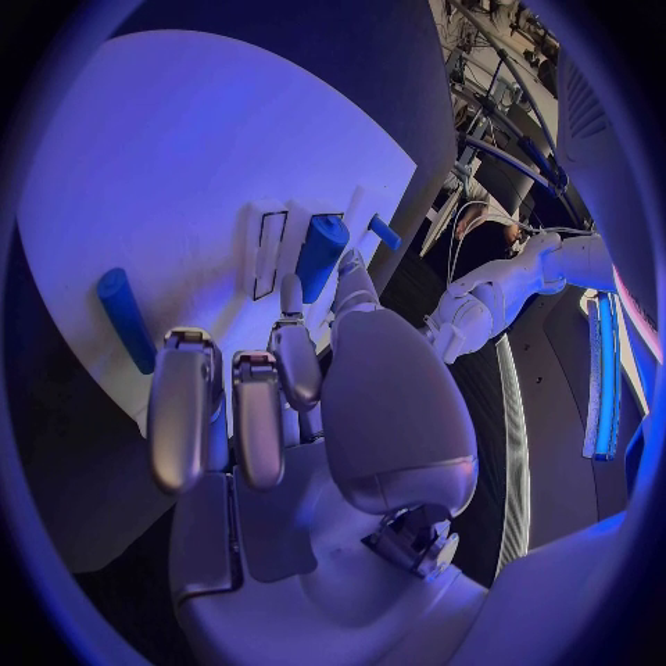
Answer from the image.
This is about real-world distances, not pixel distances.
**Question:** Between pixel (319, 176) and pixel (221, 156), how far is it?
**Answer:** Around 7.4 centimetres, point to point.

**Question:** What's the range from the camera to pixel (235, 250)?
**Answer:** Maybe 10.1 centimetres.

**Question:** Measure how far pixel (183, 160) and pixel (246, 142) are from each other.
**Answer:** Somewhere around 3.0 centimetres.

